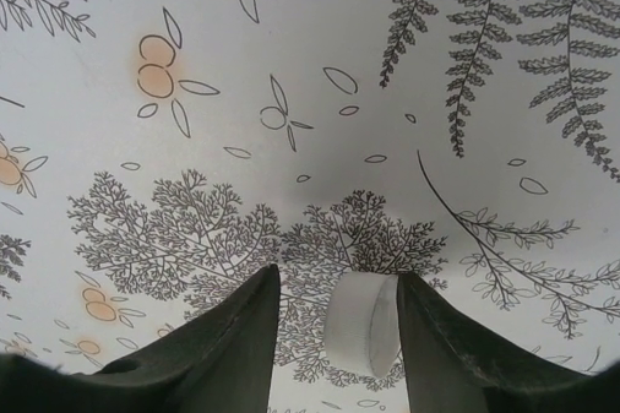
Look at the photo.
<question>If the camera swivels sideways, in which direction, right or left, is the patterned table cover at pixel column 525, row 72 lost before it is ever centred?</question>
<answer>left</answer>
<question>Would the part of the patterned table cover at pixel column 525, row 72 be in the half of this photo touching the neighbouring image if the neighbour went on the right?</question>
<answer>yes</answer>
